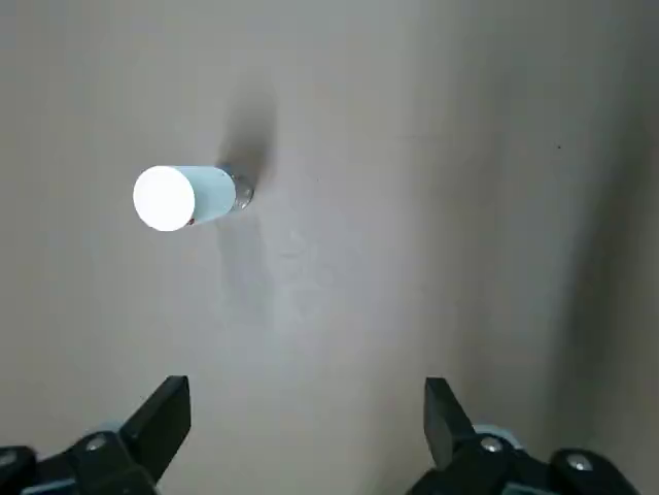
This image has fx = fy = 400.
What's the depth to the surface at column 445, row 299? 21.1 in
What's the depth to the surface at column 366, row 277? 21.3 in
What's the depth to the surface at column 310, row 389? 22.9 in
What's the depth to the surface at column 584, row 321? 20.6 in
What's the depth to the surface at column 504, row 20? 18.2 in
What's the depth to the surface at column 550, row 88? 18.6 in
